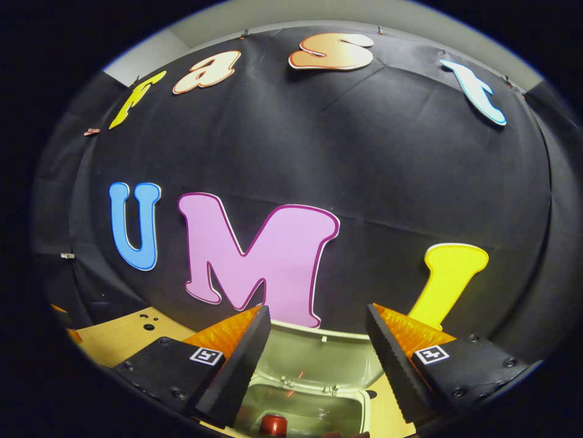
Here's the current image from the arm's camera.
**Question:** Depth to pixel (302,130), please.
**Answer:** 316 mm

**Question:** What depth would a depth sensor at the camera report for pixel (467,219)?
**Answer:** 249 mm

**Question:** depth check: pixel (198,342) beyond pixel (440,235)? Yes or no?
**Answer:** no

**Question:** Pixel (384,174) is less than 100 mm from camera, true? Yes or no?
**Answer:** no

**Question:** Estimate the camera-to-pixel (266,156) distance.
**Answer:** 336 mm

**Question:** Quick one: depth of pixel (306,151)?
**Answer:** 318 mm

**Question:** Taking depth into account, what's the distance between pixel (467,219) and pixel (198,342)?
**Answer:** 417 mm

